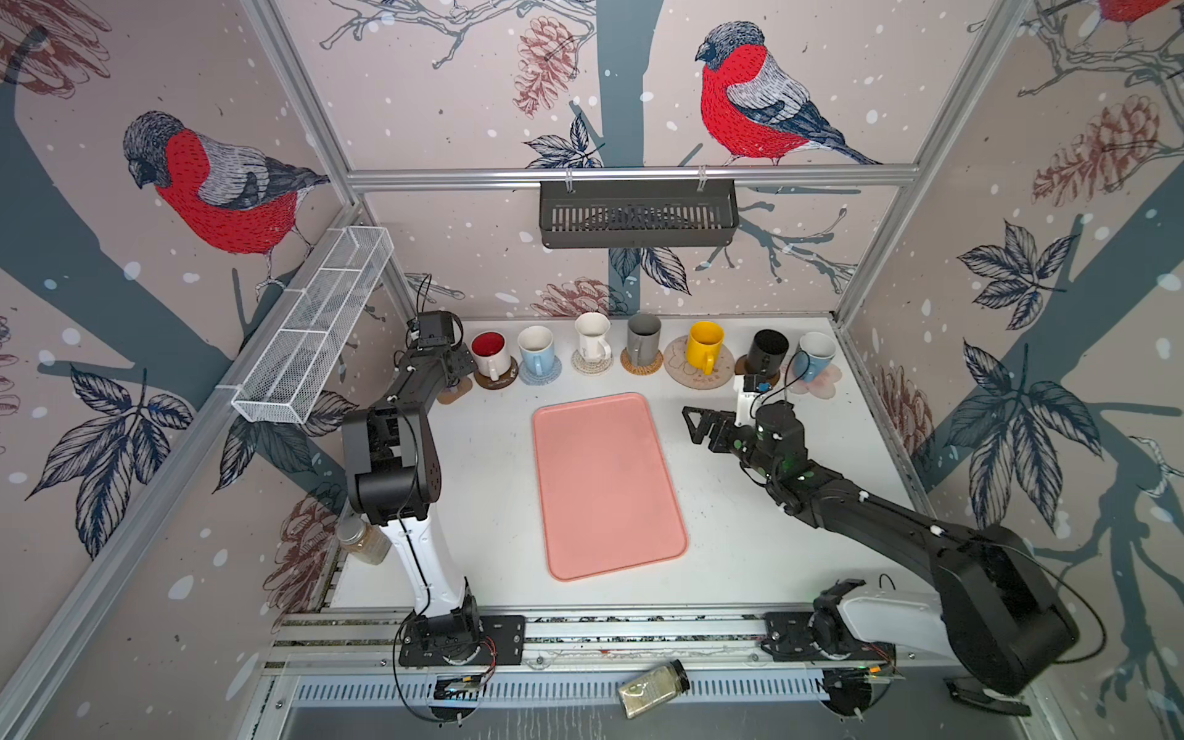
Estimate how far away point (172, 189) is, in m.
0.595
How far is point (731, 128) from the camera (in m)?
0.907
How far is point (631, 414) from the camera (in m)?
1.039
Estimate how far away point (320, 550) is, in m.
0.874
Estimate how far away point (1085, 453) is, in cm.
61.6
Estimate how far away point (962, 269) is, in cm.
82.5
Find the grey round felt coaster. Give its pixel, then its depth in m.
(541, 380), 1.098 m
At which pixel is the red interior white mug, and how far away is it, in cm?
(491, 359), 104.3 cm
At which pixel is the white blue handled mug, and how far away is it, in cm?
(814, 355), 101.5 cm
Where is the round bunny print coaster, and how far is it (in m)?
(675, 350), 1.152 m
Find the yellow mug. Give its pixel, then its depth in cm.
(704, 346), 105.8 cm
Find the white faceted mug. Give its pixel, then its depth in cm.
(591, 328), 109.2 cm
